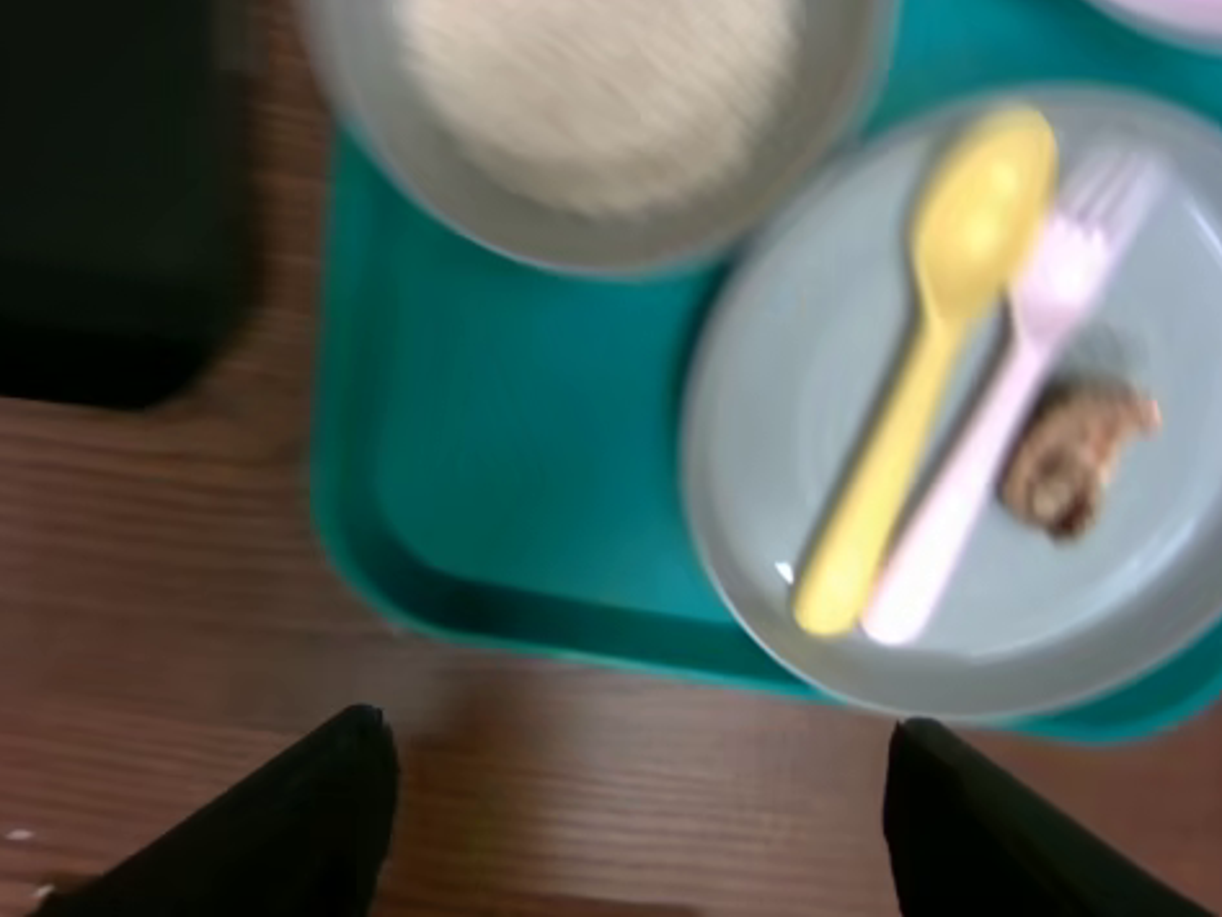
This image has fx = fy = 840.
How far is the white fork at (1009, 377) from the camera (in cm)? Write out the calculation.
Actual size ~ 15.8 cm
Opposite edges: (870, 635), (1132, 151)
Size in pixels = sqrt((1132 - 870)**2 + (635 - 151)**2) = 550 px
Depth = focal length * actual size / size in pixels = 840 * 15.8 / 550 = 24.1 cm
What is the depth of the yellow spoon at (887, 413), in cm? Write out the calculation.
Actual size ~ 15.6 cm
Opposite edges: (795, 615), (1029, 108)
Size in pixels = sqrt((1029 - 795)**2 + (615 - 108)**2) = 558 px
Depth = focal length * actual size / size in pixels = 840 * 15.6 / 558 = 23.5 cm
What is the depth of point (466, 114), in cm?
21.1
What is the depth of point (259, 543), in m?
0.27
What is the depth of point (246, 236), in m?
0.23
